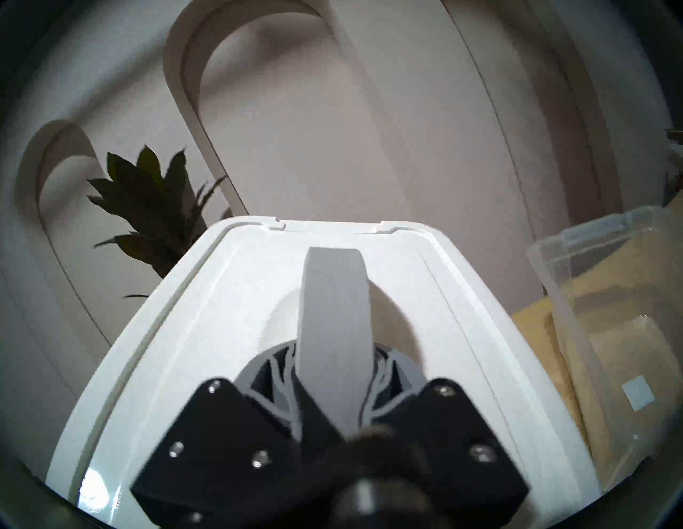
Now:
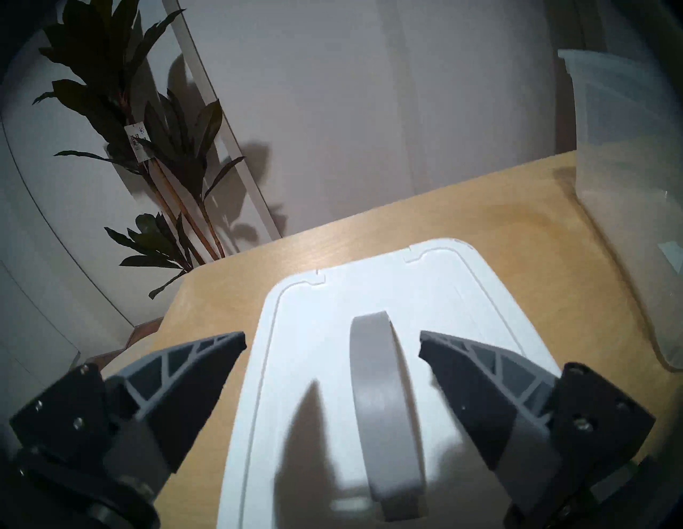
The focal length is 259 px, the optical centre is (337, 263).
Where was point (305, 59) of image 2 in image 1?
[330, 196]
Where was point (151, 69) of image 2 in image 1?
[204, 218]
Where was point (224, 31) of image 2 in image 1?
[261, 180]
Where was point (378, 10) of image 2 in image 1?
[384, 144]
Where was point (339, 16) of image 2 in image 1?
[353, 157]
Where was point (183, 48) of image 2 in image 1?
[230, 200]
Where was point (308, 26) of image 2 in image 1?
[329, 169]
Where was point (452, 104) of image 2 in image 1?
[462, 212]
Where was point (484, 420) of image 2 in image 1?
on the gripper
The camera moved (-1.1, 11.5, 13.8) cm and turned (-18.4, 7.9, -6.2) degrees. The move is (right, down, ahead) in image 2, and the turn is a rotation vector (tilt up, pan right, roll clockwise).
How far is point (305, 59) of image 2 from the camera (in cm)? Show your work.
Match in image 1: (330, 196)
Lens distortion: too large to triangulate
Depth by eye ≈ 102.4 cm
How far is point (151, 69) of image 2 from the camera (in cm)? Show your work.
Match in image 1: (204, 218)
Lens distortion: too large to triangulate
Depth by eye ≈ 79.1 cm
